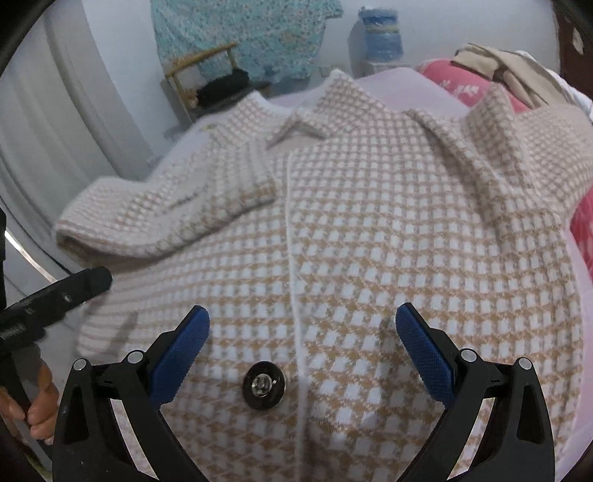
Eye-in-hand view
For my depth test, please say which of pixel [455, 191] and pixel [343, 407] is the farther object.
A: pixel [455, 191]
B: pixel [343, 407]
A
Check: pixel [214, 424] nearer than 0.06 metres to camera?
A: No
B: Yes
A
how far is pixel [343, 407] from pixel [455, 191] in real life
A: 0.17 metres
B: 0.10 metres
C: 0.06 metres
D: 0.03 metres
A
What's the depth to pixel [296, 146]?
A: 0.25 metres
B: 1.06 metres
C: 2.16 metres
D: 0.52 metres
A
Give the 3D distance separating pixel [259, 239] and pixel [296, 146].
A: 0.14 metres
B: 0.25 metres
A
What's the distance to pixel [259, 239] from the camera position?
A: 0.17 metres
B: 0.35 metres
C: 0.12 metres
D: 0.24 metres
A
